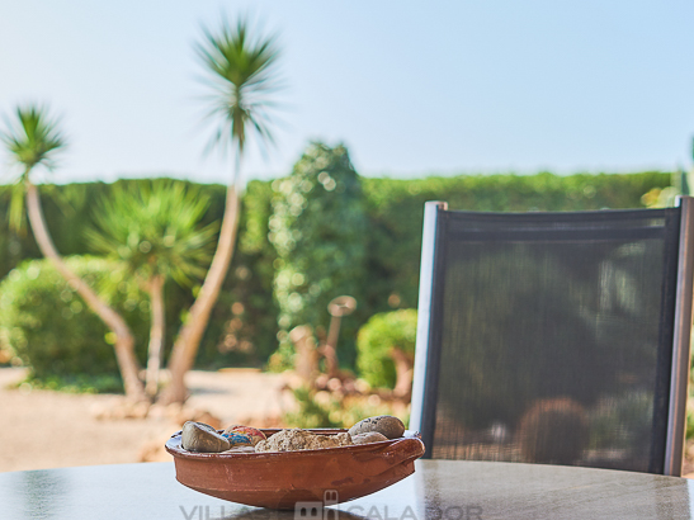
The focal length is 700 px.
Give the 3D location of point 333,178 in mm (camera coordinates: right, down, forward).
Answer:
(-140, -816, 6939)

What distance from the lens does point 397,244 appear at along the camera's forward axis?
7.38 meters

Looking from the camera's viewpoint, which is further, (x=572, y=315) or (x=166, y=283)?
(x=166, y=283)

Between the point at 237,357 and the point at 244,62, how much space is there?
3.76 meters

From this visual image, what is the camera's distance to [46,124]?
6.05 m

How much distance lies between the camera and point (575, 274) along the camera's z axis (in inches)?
45.5

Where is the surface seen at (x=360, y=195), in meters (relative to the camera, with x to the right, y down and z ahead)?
(0.14, -0.66, 7.18)

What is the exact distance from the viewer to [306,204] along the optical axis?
6.98 m

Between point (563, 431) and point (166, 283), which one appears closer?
point (563, 431)

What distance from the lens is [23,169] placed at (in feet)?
19.7

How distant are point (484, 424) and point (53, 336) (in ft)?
20.9

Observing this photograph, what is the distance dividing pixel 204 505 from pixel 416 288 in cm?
640

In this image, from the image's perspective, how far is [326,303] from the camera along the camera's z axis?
7.01m

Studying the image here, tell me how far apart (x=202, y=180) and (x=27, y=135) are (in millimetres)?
2347

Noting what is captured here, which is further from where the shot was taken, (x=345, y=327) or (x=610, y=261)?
(x=345, y=327)

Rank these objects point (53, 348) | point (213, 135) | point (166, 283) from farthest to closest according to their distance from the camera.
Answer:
point (166, 283), point (53, 348), point (213, 135)

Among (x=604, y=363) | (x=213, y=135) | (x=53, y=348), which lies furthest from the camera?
(x=53, y=348)

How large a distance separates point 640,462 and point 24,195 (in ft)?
25.5

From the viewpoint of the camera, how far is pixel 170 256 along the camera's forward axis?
5866 mm

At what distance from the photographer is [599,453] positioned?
1.10 metres

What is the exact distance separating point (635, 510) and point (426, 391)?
484mm

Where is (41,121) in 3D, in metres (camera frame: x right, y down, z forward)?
(-2.67, -1.21, 6.03)

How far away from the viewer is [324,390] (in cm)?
470
